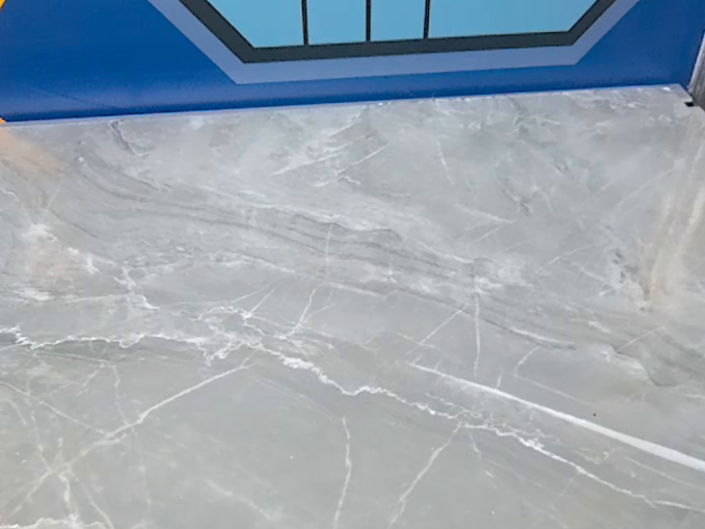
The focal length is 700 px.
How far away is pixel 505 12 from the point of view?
0.448 meters

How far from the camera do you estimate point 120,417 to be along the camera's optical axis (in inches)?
9.50

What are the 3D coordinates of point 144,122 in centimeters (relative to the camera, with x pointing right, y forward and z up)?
(-11.4, 40.2, 7.0)

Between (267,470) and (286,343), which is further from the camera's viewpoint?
(286,343)

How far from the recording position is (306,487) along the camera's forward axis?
21.8cm

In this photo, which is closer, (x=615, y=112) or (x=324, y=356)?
(x=324, y=356)

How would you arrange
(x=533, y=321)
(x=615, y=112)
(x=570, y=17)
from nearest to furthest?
(x=533, y=321) → (x=615, y=112) → (x=570, y=17)

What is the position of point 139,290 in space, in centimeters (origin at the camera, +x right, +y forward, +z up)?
(-8.8, 29.3, -1.2)

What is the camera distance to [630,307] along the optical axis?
11.21 inches

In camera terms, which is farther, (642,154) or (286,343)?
(642,154)

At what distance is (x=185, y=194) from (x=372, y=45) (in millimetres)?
165

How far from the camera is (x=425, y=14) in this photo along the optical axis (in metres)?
0.443

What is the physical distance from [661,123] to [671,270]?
128 millimetres

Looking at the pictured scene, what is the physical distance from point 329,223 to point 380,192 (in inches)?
1.36

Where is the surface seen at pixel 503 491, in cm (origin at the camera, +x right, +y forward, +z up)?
(4.9, 21.7, -6.9)

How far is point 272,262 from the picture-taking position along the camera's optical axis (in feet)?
1.008

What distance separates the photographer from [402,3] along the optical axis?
0.437 meters

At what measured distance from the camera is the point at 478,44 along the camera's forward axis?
0.456 meters

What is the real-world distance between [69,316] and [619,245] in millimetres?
237

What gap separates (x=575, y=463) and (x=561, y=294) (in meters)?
0.083

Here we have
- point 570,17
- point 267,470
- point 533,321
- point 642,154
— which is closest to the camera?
point 267,470

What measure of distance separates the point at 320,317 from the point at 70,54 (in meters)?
0.250

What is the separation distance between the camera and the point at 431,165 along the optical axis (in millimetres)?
369
